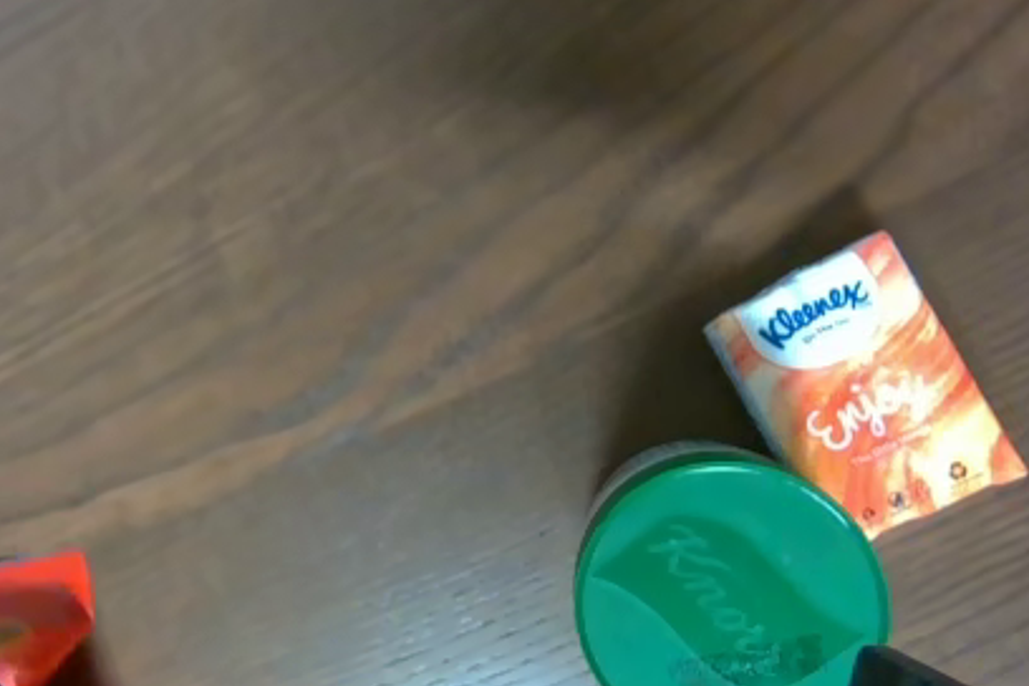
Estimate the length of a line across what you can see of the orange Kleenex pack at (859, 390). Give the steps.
True size ≈ 7.3 cm
Edge pixels: (792, 275), (931, 513)
Size in pixels = √((931 − 792)² + (513 − 275)²) = 276 px
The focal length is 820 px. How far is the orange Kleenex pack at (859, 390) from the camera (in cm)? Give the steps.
Distance = focal length × true size / size in pixels = 820 × 7.3 / 276 = 21.7 cm
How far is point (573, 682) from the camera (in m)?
0.267
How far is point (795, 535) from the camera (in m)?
0.169
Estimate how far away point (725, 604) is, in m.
0.173
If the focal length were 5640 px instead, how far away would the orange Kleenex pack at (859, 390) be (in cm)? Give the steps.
Distance = focal length × true size / size in pixels = 5640 × 7.3 / 276 = 149.2 cm
